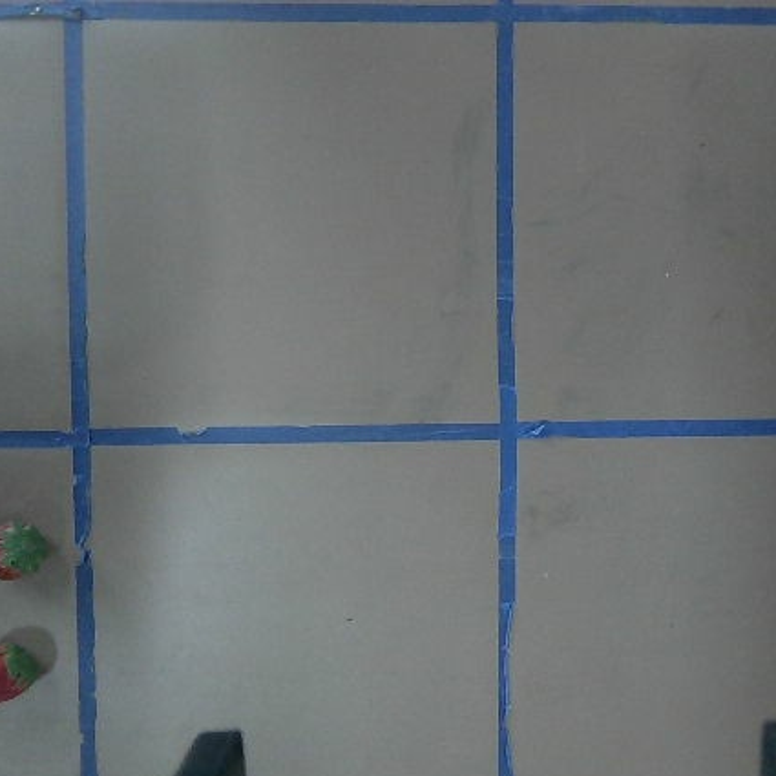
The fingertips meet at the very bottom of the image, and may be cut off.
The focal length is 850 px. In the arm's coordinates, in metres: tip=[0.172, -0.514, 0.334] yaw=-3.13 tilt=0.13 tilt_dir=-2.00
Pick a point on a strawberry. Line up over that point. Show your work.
Strawberry: at (6, 667)
Where the gripper would land: (430, 548)
Offset right in the image ≈ -0.237 m
Offset up in the image ≈ -0.058 m
Image right, in the arm's axes = (cos(yaw), sin(yaw)) = (cos(-3.13), sin(-3.13)) = (-1.000, -0.012)
Image up, in the arm's axes = (-sin(yaw), cos(yaw)) = (0.012, -1.000)
Move = offset right · image right + offset up · image up = -0.237 · (-1.000, -0.012) + (-0.058) · (0.012, -1.000) = (0.236, 0.061) m
Goal = tip + move = (0.172, -0.514) + (0.236, 0.061) = (0.408, -0.453) m
Length of the move = √(0.236² + 0.061²) = 0.244 m
Lined up before the move (within 0.02 m)? 0.244 ≥ 0.02, so no
